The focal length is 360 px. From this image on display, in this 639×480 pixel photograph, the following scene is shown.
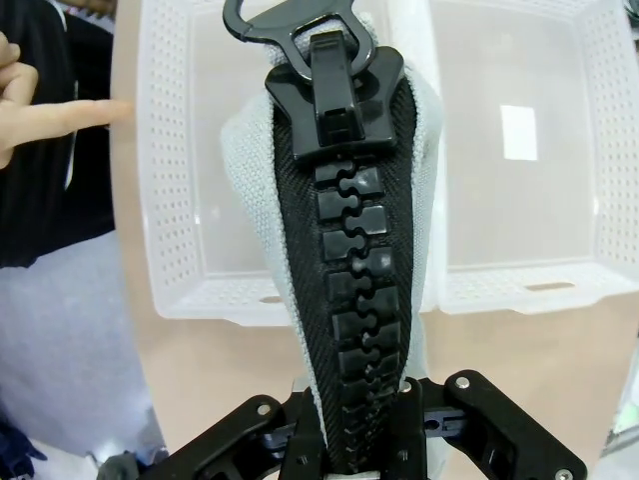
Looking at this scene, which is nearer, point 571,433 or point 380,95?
point 380,95

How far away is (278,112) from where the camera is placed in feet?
0.278

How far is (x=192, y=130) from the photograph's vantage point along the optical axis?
0.300 metres

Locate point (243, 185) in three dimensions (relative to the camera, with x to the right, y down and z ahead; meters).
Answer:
(-0.019, -0.015, 0.086)

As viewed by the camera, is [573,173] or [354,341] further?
[573,173]

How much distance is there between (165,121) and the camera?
263mm

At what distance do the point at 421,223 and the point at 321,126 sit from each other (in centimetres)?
3.3

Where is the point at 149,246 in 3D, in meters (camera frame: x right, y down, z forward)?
(-0.127, 0.000, 0.249)

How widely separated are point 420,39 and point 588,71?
213 mm

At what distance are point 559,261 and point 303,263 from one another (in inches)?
12.96

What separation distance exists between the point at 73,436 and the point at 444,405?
2.301 m

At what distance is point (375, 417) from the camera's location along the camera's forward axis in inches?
3.19

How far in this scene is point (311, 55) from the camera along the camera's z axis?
8.1 cm

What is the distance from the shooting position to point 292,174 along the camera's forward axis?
0.263 feet

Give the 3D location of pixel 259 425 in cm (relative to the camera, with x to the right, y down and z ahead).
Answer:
(-1.7, 4.9, 9.0)

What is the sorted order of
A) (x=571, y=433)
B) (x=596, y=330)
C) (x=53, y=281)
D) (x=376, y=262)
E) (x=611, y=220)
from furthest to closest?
1. (x=53, y=281)
2. (x=571, y=433)
3. (x=596, y=330)
4. (x=611, y=220)
5. (x=376, y=262)

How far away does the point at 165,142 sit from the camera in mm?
265

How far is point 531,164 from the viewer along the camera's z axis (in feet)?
0.969

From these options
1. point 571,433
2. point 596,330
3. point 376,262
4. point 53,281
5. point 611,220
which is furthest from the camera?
point 53,281

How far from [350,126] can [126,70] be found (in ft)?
1.117

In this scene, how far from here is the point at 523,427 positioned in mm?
77

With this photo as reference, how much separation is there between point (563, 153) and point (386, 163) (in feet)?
1.044

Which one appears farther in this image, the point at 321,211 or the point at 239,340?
the point at 239,340
